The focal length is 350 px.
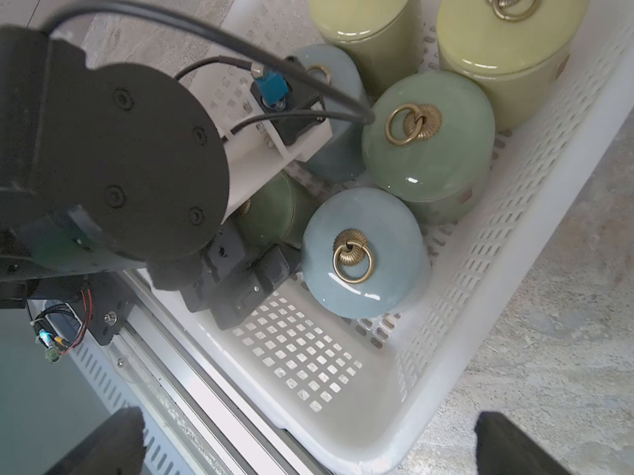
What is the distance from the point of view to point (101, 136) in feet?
0.346

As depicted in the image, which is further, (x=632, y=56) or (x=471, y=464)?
(x=471, y=464)

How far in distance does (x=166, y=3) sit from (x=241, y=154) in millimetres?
430

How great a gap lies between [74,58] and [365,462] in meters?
0.225

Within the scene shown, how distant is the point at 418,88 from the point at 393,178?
0.056 m

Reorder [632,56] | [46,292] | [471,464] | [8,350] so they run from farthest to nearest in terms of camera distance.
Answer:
1. [8,350]
2. [46,292]
3. [471,464]
4. [632,56]

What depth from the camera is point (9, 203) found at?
9.4 cm

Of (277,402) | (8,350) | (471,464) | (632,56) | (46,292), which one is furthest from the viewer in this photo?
(8,350)

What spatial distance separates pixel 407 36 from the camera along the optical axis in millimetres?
261

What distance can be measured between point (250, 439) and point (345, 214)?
0.240 m

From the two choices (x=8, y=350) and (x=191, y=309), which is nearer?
(x=191, y=309)

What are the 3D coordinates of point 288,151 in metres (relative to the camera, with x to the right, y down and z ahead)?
(-0.017, -0.047, 0.201)

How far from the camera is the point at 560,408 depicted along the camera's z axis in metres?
0.252

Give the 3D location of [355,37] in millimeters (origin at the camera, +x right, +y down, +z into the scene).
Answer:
(27, -134, 245)

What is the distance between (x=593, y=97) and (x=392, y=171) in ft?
0.362

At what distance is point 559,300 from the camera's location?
26.0 cm

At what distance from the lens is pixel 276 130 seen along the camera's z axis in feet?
0.648

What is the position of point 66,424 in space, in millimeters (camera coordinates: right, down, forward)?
(-316, 219, 435)

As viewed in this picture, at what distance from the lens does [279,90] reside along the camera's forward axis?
19.4 centimetres

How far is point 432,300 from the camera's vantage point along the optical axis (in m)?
0.284

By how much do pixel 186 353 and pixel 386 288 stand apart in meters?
0.267

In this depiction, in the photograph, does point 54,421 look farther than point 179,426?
Yes

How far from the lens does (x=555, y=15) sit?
19.1 cm
